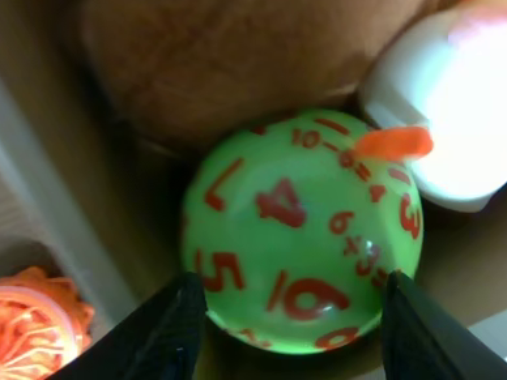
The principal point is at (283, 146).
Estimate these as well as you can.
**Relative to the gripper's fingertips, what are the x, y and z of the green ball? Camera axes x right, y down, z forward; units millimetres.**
(5, -17, -3)

